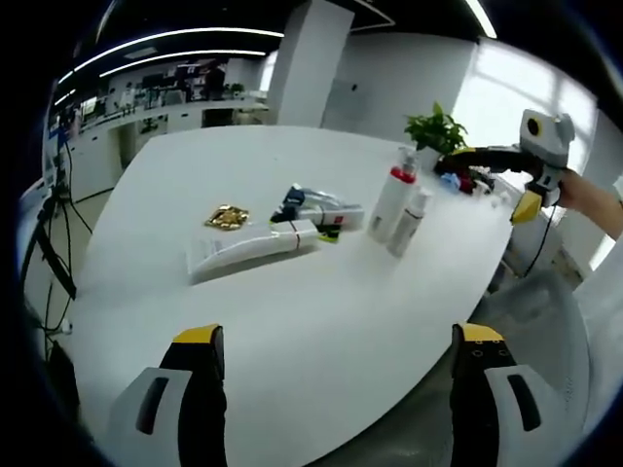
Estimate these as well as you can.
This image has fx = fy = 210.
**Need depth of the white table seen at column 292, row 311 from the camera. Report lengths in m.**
approx. 0.219 metres

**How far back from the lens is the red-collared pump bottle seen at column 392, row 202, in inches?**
approx. 12.5 inches

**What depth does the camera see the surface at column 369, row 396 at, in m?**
approx. 0.158 metres

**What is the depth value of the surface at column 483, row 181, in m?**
approx. 1.192 metres

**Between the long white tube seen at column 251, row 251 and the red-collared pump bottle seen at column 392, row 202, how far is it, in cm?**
approx. 22.5 centimetres

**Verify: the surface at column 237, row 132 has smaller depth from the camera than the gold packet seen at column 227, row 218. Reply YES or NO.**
NO

